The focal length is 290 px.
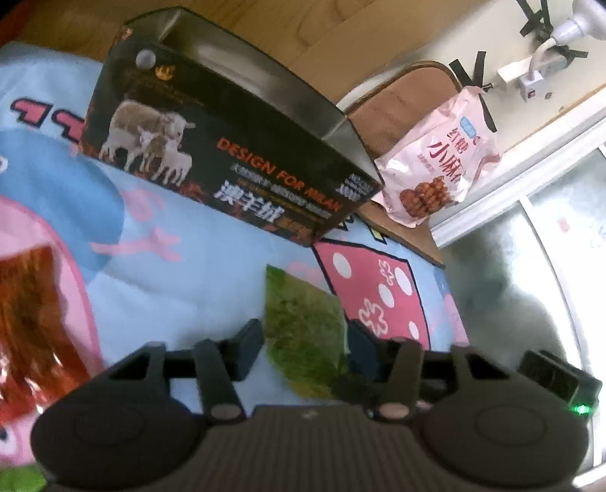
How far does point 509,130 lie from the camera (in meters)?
0.453

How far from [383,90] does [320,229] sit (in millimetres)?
247

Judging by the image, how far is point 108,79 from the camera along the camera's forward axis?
0.101 meters

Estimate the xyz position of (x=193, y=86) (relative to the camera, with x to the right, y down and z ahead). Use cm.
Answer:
(-5.5, -8.0, 11.8)

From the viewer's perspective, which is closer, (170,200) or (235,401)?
(235,401)

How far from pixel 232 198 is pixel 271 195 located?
2.6 cm

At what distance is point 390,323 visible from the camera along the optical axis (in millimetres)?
272

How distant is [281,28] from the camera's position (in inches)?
9.46

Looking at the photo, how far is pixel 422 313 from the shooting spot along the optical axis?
0.345 meters

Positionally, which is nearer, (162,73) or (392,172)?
(162,73)

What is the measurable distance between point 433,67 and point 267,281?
359mm

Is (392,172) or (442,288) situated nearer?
(392,172)

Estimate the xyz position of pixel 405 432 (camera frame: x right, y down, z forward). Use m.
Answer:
(0.022, 0.040, 0.049)

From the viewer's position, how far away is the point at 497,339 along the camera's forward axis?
496 mm

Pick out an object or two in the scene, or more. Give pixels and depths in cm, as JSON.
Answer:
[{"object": "brown cushion", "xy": [402, 101], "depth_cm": 34.8}, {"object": "black box", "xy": [226, 150], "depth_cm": 15.2}, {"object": "pink snack bag", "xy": [440, 162], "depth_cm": 34.7}, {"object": "green snack packet", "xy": [303, 322], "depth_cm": 16.8}, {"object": "cartoon blanket", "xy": [169, 265], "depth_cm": 14.2}]

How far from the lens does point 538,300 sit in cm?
44.2

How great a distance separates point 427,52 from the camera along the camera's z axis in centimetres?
29.2
